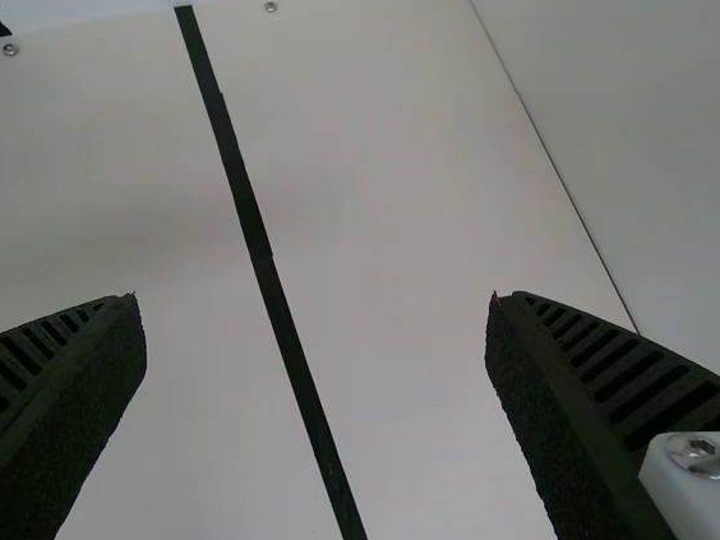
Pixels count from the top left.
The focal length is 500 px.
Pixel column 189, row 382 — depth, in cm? 39.8 centimeters
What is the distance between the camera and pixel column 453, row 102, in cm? 52.7 centimeters
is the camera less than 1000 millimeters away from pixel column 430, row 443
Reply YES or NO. YES
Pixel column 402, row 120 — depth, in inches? 20.1 inches
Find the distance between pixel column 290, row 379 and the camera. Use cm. 41.1 centimeters
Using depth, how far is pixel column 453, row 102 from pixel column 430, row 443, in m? 0.340 meters
